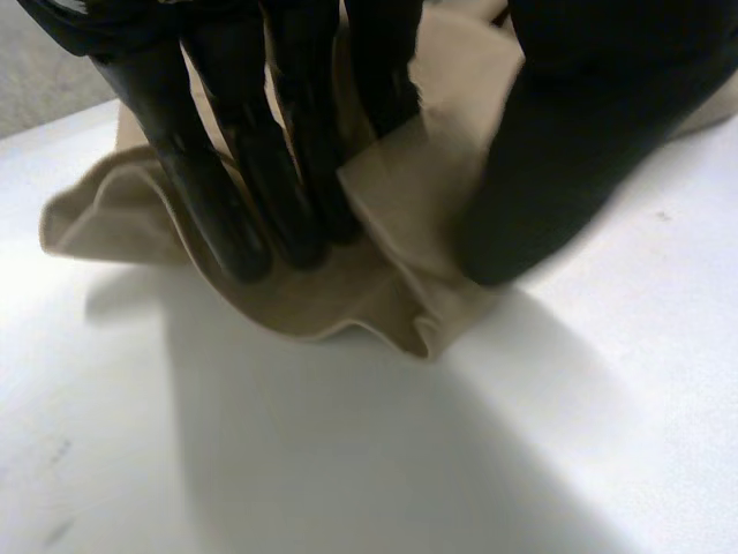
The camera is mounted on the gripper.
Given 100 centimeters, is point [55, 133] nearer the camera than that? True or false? true
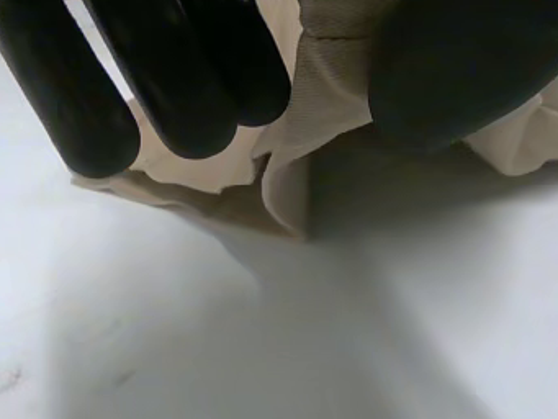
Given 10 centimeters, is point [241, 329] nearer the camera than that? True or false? false
